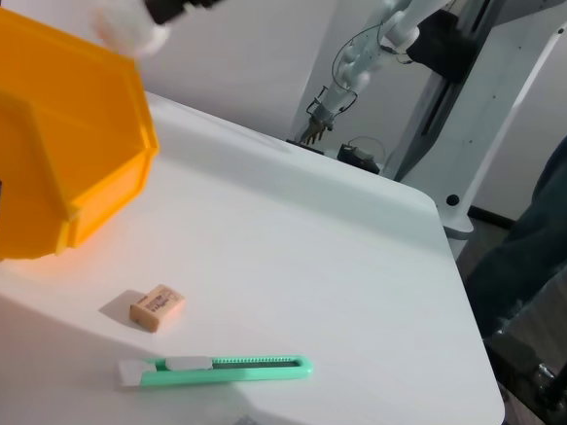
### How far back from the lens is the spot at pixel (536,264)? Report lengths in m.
1.35 metres

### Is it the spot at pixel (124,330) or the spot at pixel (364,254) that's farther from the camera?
The spot at pixel (364,254)

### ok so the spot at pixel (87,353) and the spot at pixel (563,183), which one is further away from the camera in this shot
The spot at pixel (563,183)

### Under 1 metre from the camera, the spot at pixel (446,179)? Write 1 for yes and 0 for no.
0

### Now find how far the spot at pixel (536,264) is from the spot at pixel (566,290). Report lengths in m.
1.39 metres

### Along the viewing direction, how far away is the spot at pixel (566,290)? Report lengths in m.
2.56 metres

